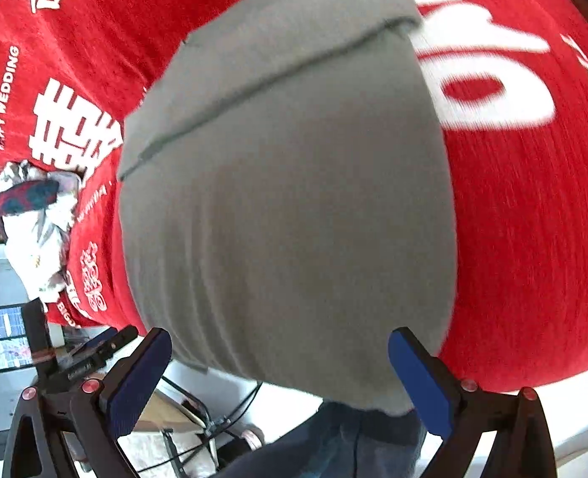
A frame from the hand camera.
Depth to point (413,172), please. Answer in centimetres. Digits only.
13.3
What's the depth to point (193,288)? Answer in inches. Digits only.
8.7
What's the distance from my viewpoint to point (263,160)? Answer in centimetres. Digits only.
18.9
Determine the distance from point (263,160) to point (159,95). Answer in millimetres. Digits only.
280
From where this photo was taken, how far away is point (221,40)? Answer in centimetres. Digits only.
25.7
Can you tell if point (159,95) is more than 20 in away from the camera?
Nope
